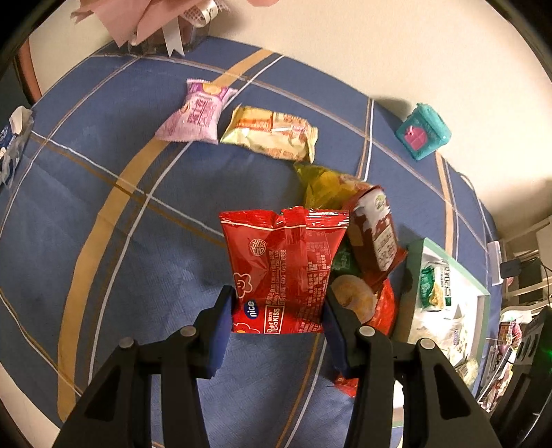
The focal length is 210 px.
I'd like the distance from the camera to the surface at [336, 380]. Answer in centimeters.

I'd estimate 15.6 cm.

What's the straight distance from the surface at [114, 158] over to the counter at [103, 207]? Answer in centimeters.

I get 5.7 cm.

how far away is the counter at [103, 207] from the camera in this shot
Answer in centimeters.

I'd estimate 15.3 cm.

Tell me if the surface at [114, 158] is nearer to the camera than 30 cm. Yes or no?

Yes

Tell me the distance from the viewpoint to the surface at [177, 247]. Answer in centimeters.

Maybe 16.5 cm.

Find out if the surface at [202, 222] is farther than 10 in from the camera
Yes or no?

No

